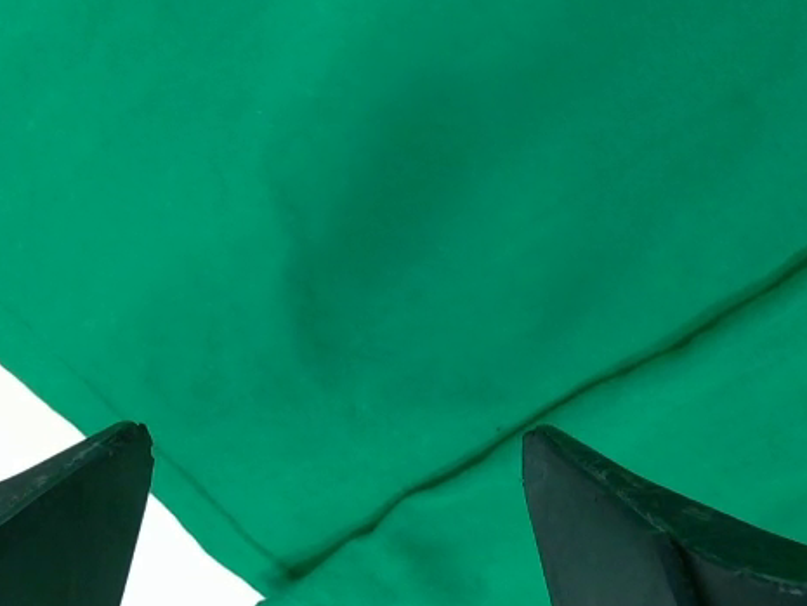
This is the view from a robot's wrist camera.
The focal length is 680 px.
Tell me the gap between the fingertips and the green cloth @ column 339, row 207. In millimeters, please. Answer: around 75 millimeters
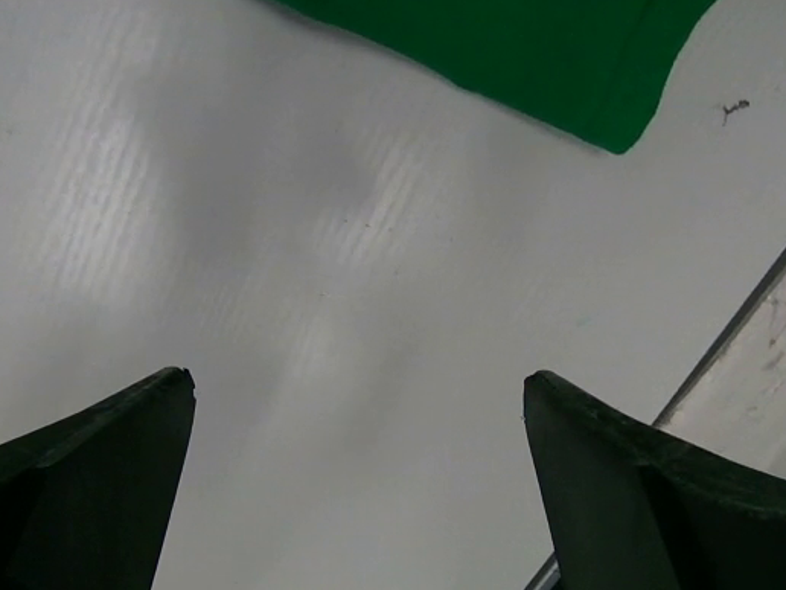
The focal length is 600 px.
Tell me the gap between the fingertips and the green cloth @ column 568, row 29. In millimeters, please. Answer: around 146 millimeters
